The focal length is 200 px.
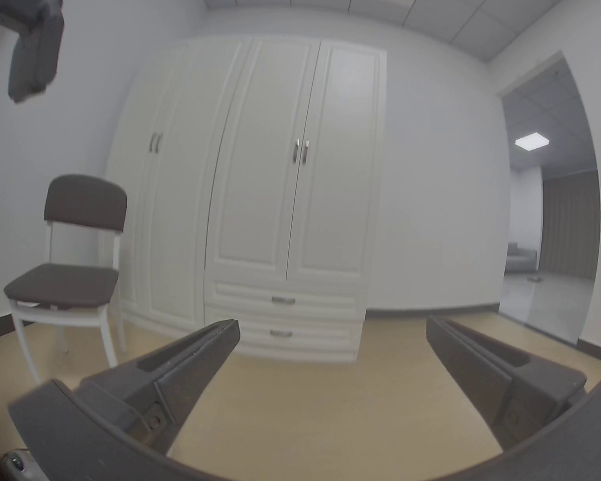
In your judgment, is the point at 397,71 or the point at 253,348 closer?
the point at 253,348

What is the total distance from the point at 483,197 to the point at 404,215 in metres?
0.90

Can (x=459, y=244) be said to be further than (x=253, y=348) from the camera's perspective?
Yes

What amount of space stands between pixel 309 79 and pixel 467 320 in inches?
85.55

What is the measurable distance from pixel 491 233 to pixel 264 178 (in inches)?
80.42

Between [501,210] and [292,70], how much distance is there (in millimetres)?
2185

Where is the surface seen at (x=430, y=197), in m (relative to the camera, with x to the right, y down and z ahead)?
(1.046, -0.335, 1.413)

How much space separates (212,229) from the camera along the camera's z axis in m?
0.94

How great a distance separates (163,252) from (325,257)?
2.708 feet

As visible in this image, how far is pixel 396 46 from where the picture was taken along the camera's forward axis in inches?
51.08

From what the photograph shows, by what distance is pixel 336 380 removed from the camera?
85.6cm

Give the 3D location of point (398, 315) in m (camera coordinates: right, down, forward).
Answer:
(0.787, 0.636, 1.518)

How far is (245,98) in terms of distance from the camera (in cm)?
88.3

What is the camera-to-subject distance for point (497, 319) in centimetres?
130.1

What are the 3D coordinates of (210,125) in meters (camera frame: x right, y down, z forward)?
(-0.473, -0.561, 0.901)

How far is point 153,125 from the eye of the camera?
909mm

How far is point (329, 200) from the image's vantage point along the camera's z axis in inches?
36.00

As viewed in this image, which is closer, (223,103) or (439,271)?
(223,103)

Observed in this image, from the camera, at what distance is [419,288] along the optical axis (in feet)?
4.89

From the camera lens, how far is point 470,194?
4.579 ft

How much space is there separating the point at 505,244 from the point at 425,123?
4.764 feet
